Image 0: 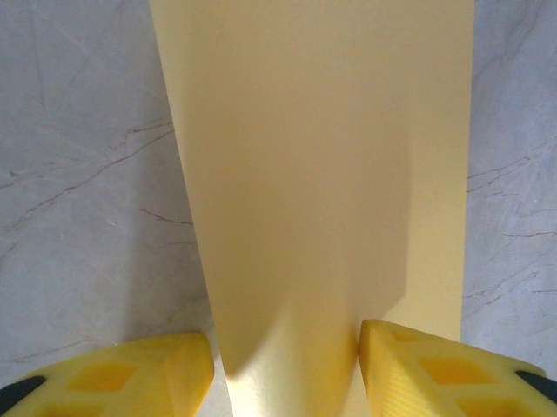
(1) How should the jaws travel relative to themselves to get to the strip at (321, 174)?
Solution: Right 11 millimetres; up 43 millimetres; forward 12 millimetres
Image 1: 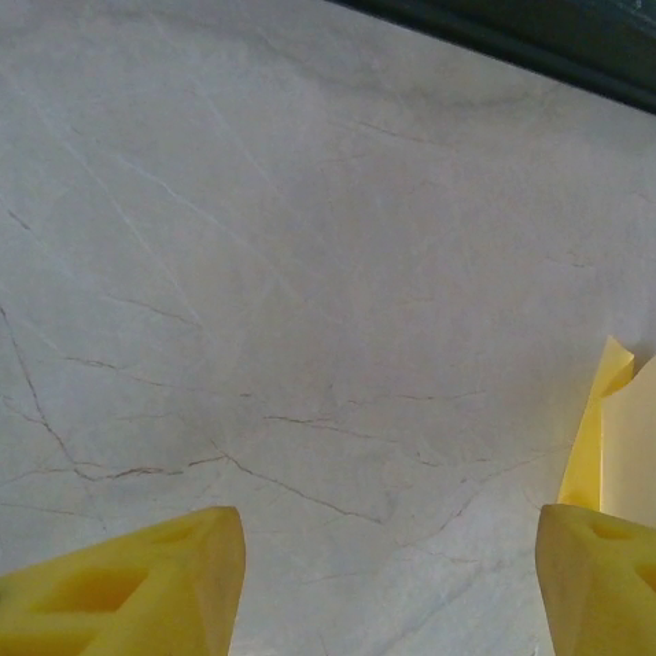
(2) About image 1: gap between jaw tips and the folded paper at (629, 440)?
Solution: 210 millimetres
